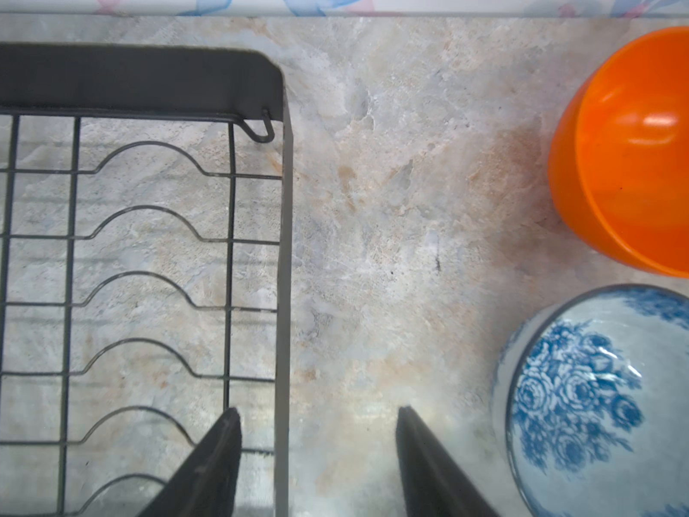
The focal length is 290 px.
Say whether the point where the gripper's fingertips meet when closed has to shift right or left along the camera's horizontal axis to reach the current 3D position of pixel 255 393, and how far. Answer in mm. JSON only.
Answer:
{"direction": "left", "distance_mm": 46}

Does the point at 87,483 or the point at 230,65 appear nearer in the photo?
the point at 230,65

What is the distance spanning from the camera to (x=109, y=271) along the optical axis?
6.54 inches

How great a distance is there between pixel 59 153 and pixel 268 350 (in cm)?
17.5

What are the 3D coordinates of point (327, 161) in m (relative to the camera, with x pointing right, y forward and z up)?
(-0.013, 0.192, 0.060)

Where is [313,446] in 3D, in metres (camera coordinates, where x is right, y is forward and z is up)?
(-0.020, 0.180, -0.110)

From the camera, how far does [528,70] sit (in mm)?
209

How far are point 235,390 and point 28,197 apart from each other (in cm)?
17.1

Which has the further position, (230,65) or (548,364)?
(548,364)

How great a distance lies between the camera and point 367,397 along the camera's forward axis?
18.5 cm

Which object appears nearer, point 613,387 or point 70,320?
point 70,320

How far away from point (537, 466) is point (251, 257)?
0.20 metres

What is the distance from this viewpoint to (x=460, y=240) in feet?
0.65

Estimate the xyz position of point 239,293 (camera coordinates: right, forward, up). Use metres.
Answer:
(-0.067, 0.179, -0.021)

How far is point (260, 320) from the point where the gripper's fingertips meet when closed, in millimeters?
98

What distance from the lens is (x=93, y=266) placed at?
0.17 metres

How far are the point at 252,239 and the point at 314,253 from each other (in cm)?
4.1

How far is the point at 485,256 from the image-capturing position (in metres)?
0.20

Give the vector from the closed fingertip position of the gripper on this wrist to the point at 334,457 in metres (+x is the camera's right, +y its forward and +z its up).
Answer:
(0.003, 0.087, -0.066)

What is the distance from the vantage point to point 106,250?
16.6 cm

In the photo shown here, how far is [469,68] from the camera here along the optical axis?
8.11 inches

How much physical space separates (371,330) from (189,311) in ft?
0.38

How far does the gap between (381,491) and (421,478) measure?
0.436ft

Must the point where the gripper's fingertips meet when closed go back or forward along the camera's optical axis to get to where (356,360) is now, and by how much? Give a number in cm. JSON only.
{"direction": "forward", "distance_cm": 9.2}

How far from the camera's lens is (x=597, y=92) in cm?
15.8
